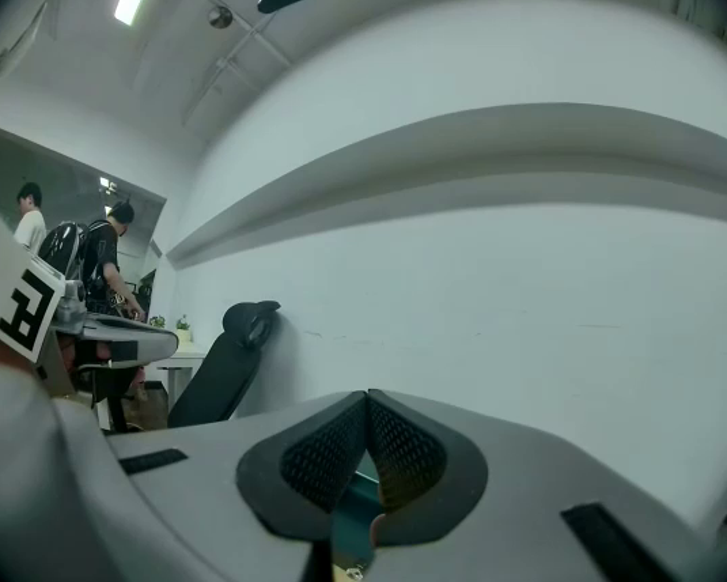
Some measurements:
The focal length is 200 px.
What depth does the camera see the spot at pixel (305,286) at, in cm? ~68.1 cm
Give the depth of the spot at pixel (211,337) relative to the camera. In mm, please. ~1010 mm
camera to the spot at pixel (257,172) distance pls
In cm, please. ~73.5 cm
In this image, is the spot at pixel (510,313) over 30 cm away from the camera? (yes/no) Yes
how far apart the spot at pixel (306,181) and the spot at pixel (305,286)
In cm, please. ~36.2 cm
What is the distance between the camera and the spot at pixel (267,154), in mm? ~738 mm
